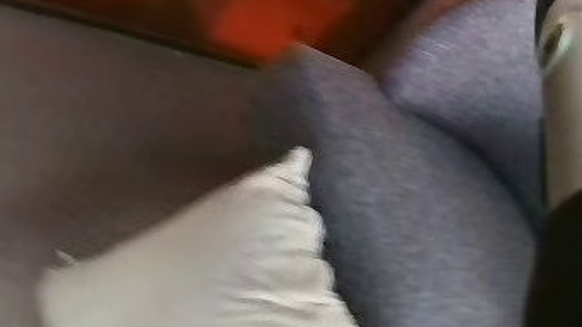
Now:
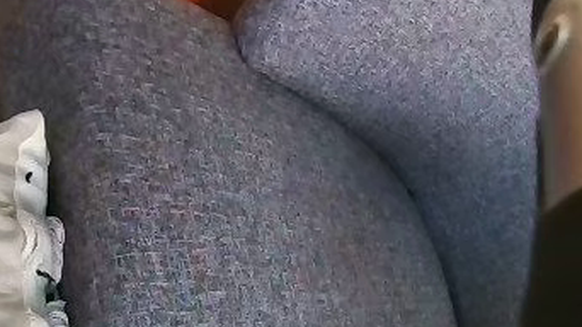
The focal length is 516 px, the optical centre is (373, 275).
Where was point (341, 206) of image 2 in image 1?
[466, 191]
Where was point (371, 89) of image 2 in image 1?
[474, 104]
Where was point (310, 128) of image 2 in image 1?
[435, 139]
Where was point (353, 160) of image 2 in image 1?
[464, 159]
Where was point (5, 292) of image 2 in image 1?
[312, 252]
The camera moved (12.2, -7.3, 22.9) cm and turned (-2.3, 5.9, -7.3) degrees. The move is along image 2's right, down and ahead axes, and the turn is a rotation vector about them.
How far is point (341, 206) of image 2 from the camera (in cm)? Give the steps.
Match in image 1: (466, 191)
Lens distortion: small
Without the rotation = (466, 191) rotated by (2.3, -5.9, 7.3) degrees = (424, 180)
Parallax in x = 424 - 341 = 83 px
Pixels from centre = 424 - 373 = 51 px
Depth = (focal length * move right - pixels from centre * move ahead) / parallax = (516 * 12.2 - 51 * 22.9) / 83 = (6295.2 - 1167.9) / 83 = 5127.3 / 83 = 61.8 cm
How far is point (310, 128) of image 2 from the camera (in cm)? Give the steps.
Match in image 1: (435, 139)
Lens distortion: small
Without the rotation = (435, 139) rotated by (2.3, -5.9, 7.3) degrees = (400, 124)
Parallax in x = 400 - 310 = 90 px
Pixels from centre = 400 - 373 = 27 px
Depth = (focal length * move right - pixels from centre * move ahead) / parallax = (516 * 12.2 - 27 * 22.9) / 90 = (6295.2 - 618.3) / 90 = 5676.9 / 90 = 63.1 cm
